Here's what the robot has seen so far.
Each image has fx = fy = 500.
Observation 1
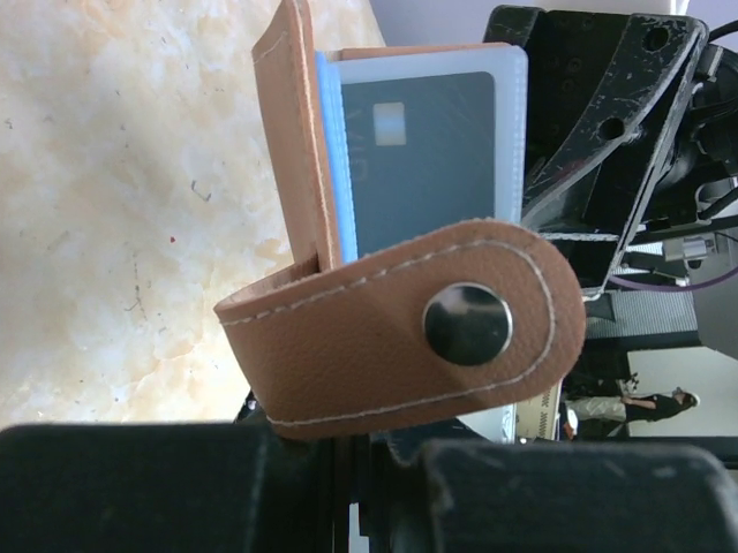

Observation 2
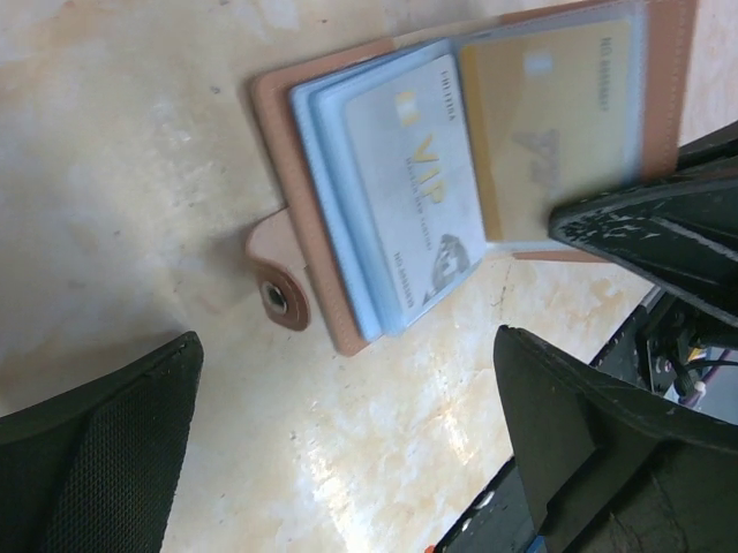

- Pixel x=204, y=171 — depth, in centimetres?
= 14.8
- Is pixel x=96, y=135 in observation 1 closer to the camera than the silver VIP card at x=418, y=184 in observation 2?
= No.
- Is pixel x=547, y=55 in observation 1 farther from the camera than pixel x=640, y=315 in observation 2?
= No.
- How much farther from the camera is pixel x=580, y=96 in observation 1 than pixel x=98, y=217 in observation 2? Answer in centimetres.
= 6.3
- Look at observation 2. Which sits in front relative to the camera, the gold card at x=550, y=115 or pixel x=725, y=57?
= gold card at x=550, y=115
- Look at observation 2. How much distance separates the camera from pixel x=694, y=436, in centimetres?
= 7.7
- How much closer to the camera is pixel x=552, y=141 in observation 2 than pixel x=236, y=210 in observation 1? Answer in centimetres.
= 12.3
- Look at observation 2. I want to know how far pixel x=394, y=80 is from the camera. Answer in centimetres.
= 16.9
